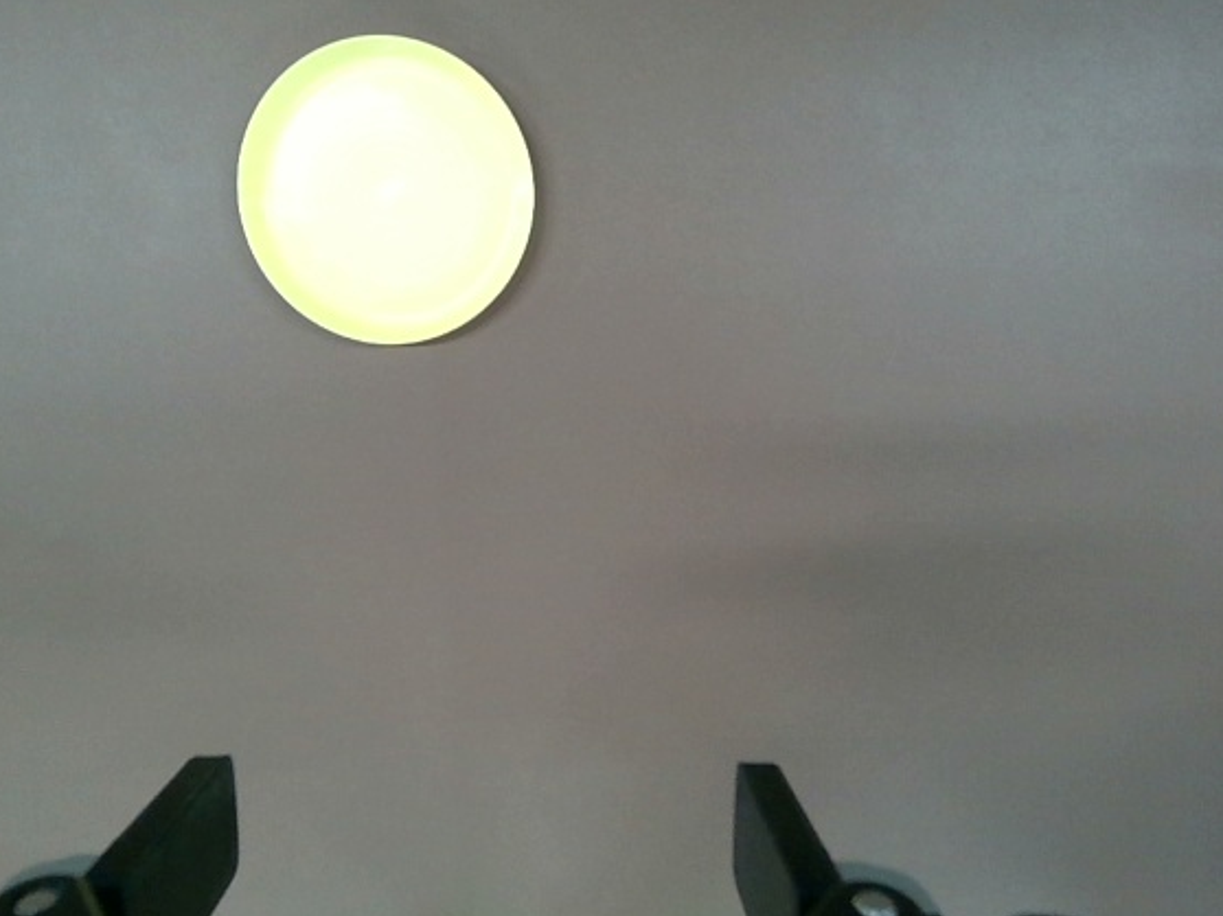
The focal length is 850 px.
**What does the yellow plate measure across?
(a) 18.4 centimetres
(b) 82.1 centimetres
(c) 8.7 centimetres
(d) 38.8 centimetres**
a

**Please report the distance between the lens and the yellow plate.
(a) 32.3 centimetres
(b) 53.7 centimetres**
b

